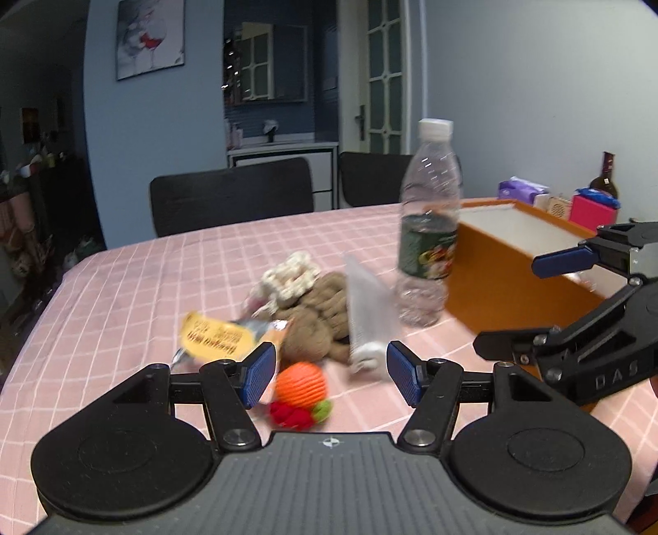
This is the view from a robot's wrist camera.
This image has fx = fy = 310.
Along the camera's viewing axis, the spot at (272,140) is two hundred thirty-three centimetres out.
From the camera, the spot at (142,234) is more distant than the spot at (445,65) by seventy-three centimetres.
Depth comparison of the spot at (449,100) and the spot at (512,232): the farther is the spot at (449,100).
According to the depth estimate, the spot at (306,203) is seventy-eight centimetres from the camera.
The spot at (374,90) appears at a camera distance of one hundred seventy-three centimetres.
